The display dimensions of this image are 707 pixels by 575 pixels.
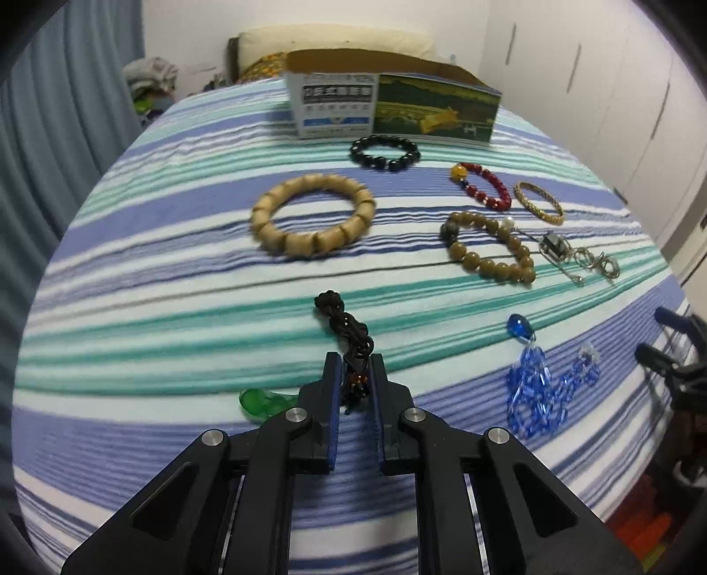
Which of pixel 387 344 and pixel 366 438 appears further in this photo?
pixel 387 344

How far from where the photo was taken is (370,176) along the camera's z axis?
22.6cm

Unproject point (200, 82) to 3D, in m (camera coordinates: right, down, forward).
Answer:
(-1.291, -1.801, 1.539)

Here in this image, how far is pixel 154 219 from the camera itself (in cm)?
18.2

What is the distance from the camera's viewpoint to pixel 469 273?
0.166 meters

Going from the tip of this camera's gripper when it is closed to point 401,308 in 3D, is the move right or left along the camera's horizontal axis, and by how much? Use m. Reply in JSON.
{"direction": "right", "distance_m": 0.028}

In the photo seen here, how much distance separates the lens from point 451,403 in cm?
11.6

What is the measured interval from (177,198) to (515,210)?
315mm

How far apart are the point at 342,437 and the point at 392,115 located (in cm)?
31.8

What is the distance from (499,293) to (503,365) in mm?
51

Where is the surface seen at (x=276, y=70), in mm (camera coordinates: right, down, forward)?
(-528, -1569, 1402)

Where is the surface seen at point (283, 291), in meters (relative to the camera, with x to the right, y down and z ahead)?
(-0.037, -0.001, 0.148)

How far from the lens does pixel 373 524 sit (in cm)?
8.2

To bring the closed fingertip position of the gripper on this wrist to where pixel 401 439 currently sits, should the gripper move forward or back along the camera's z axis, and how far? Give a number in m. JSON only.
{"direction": "back", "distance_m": 0.058}

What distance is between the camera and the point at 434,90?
0.243 meters

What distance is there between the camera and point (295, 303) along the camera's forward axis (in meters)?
0.144

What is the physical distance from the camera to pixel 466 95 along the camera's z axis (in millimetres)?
251

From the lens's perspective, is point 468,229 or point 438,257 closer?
point 438,257

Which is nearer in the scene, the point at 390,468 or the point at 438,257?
the point at 390,468

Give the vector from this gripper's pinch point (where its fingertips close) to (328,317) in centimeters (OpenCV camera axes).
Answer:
(-1.1, -2.2, 0.9)

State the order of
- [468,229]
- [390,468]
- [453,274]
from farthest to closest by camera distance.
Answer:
[468,229] → [453,274] → [390,468]

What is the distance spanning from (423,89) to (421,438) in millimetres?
331

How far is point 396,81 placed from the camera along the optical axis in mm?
230

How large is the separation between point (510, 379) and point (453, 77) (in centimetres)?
49.2

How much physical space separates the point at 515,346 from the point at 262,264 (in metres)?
0.158

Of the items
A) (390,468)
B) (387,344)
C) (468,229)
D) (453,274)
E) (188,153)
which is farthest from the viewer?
(188,153)

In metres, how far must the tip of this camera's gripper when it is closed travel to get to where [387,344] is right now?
0.021
